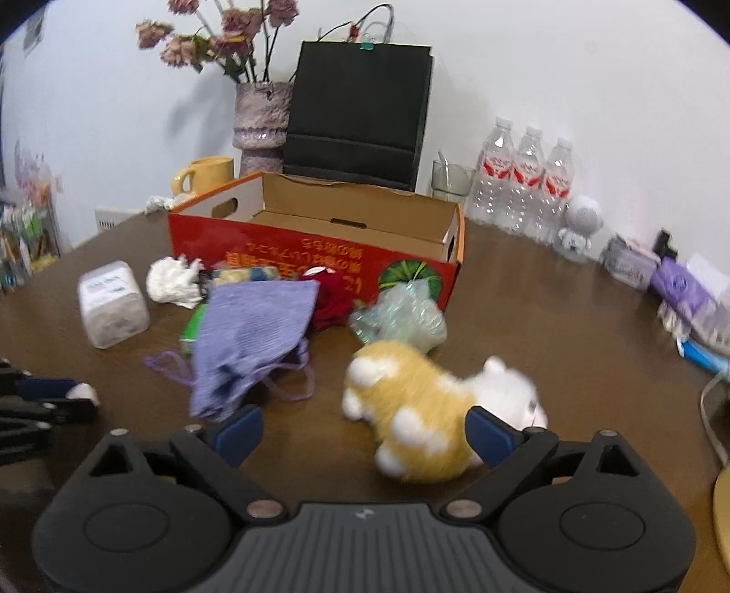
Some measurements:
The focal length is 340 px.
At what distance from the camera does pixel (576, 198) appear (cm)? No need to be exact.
around 54cm

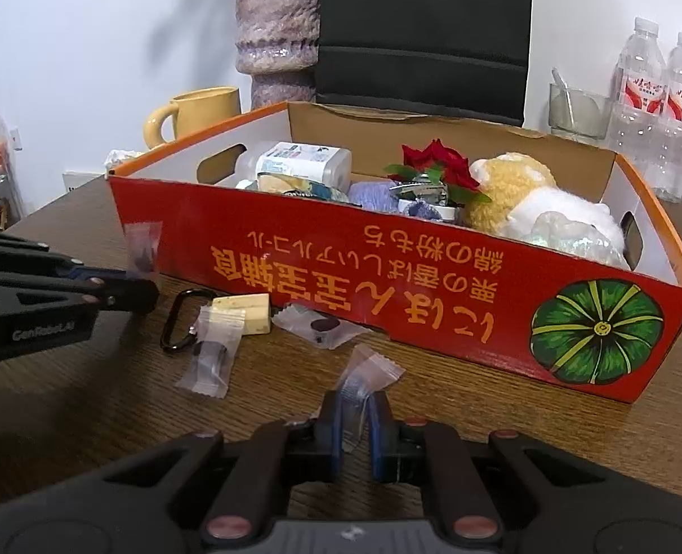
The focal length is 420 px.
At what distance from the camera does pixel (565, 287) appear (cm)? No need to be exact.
around 15cm

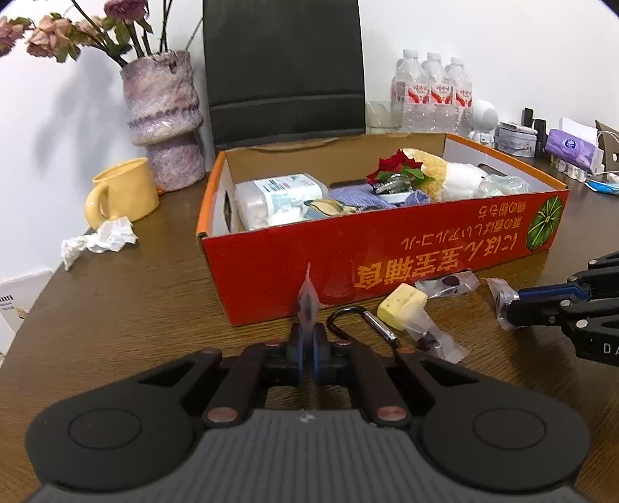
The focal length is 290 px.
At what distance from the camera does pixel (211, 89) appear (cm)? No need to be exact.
around 37cm

